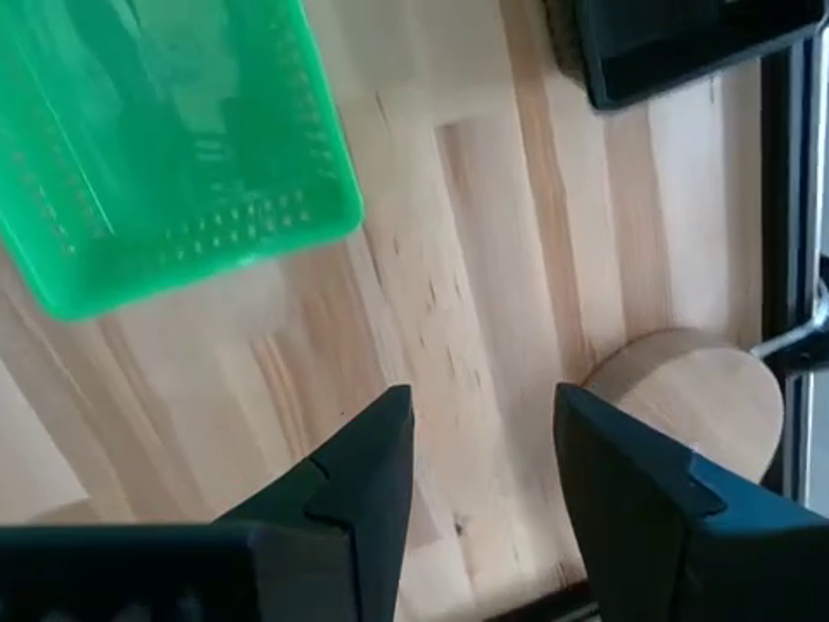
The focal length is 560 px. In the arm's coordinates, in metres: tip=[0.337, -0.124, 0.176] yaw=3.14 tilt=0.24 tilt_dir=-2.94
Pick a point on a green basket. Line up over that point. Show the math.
Green basket: pixel (133, 113)
Going straight down, the gripper lands at: (371, 239)
Gap right in the picture ≈ -0.099 m
Gap up in the picture ≈ 0.060 m
Picture right, in the arm's axes = (cos(yaw), sin(yaw)) = (cos(3.14), sin(3.14)) = (-1.000, 0.002)
Picture up, in the arm's axes = (-sin(yaw), cos(yaw)) = (-0.002, -1.000)
Move = gap right · picture right + gap up · picture up = -0.099 · (-1.000, 0.002) + 0.060 · (-0.002, -1.000) = (0.099, -0.060) m
Goal = tip + move = (0.337, -0.124) + (0.099, -0.060) = (0.436, -0.184) m
Length of the move = √(0.099² + (-0.060)²) = 0.116 m
Already lined up (within 0.02 m)? 0.116 ≥ 0.02, so no
